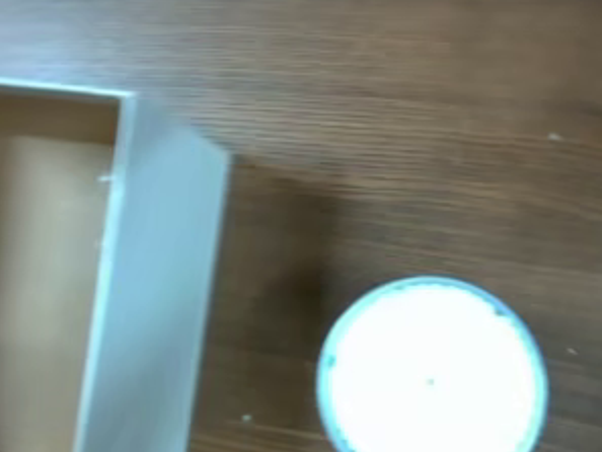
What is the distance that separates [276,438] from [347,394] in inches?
4.45

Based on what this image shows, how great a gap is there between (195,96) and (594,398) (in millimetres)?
249

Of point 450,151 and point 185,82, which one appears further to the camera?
point 185,82

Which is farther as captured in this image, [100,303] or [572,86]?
[572,86]

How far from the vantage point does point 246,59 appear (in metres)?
0.352

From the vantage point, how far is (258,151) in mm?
345

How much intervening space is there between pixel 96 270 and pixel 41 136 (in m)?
0.083

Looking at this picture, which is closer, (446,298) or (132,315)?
(446,298)

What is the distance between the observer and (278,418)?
0.326 meters

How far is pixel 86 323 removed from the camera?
0.357 meters

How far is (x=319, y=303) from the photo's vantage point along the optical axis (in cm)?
32.7

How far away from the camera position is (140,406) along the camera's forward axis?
10.99 inches

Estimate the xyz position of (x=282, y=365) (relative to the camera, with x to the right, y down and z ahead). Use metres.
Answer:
(-0.009, 0.071, 0.328)

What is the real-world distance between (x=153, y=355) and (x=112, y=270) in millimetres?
56

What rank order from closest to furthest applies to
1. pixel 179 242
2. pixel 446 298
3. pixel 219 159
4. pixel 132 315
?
pixel 446 298, pixel 132 315, pixel 179 242, pixel 219 159

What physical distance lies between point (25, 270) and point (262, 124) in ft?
0.518

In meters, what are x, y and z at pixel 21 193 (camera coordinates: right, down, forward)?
(-0.159, -0.018, 0.378)

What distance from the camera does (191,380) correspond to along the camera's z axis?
330 mm

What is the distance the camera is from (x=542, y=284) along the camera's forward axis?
0.302m

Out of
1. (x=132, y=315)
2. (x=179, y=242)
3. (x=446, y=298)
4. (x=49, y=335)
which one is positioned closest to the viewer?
(x=446, y=298)

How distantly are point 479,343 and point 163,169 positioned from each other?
147 mm

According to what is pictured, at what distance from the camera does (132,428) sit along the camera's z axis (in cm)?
27.3

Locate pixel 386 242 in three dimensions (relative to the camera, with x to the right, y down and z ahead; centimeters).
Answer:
(4.2, 0.8, 32.2)
